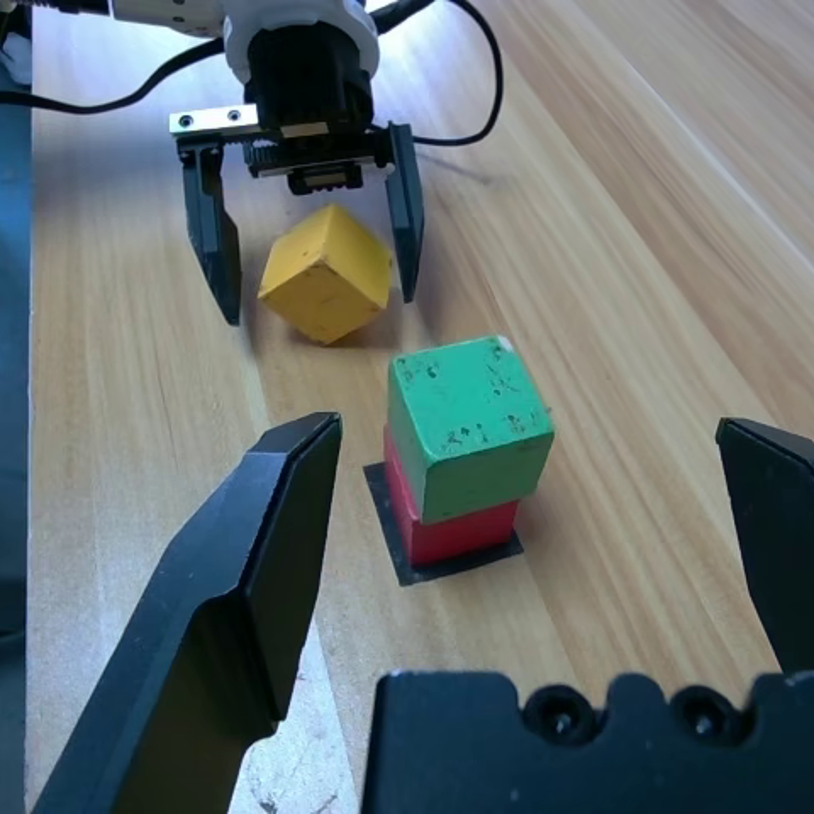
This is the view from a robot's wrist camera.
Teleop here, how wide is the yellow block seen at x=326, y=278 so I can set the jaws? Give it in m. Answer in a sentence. For the yellow block seen at x=326, y=278, the width is 0.053 m.
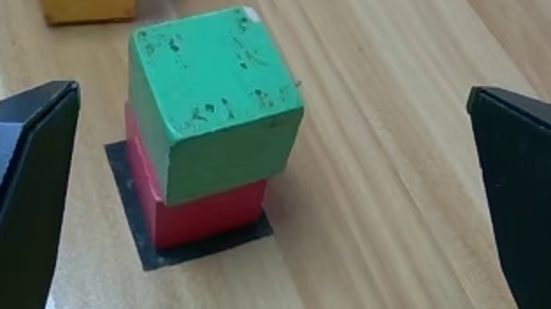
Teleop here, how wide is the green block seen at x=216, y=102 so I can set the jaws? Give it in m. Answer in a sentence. For the green block seen at x=216, y=102, the width is 0.048 m.
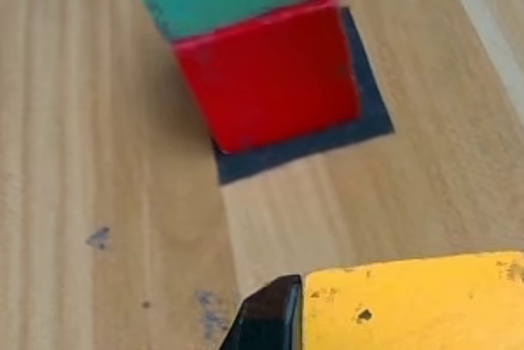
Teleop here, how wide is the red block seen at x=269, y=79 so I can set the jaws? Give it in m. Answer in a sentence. For the red block seen at x=269, y=79, the width is 0.040 m.
